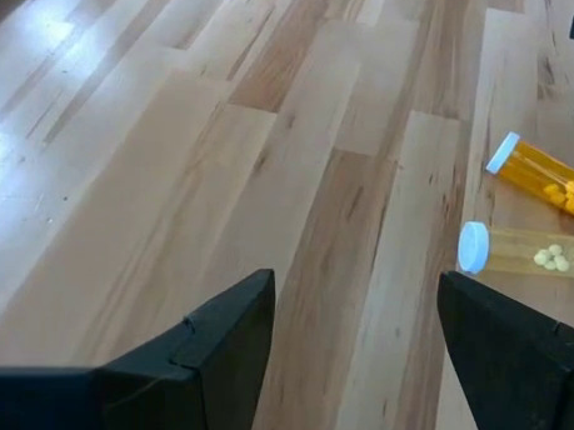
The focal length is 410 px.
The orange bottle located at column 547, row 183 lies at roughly 23 centimeters from the camera.
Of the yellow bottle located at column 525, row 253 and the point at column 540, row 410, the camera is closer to the point at column 540, row 410.
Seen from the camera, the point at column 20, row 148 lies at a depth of 28 centimeters.
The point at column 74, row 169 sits 27 centimeters from the camera.
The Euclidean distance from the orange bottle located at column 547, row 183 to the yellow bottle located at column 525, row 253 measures 5 centimeters.
